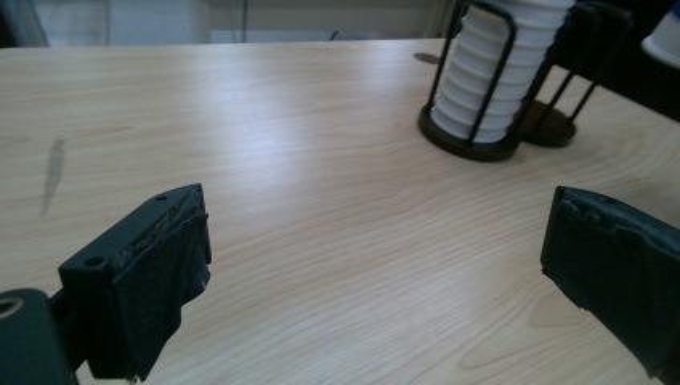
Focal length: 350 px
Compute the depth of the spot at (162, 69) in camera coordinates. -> Approximately 0.391m.
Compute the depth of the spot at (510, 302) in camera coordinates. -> Approximately 0.218m.
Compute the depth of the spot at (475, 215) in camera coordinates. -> Approximately 0.277m.
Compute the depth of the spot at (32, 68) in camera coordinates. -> Approximately 0.352m.
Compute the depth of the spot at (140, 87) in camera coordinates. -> Approximately 0.354m.
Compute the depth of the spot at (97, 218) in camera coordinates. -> Approximately 0.222m.
